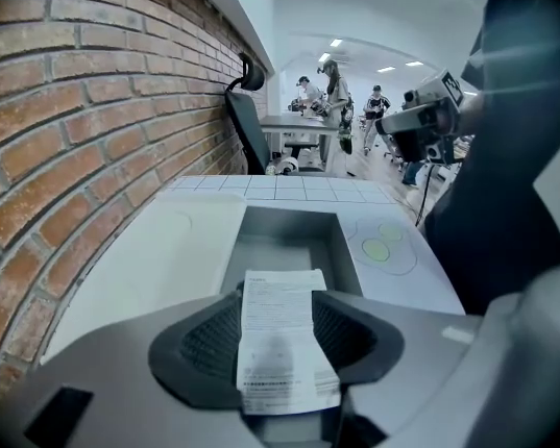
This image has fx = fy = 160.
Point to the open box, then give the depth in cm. column 293, row 223, 22.6 cm
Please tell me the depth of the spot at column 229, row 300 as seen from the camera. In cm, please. 8.7
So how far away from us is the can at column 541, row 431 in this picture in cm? Not in view.
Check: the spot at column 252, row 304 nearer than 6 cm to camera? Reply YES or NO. NO.
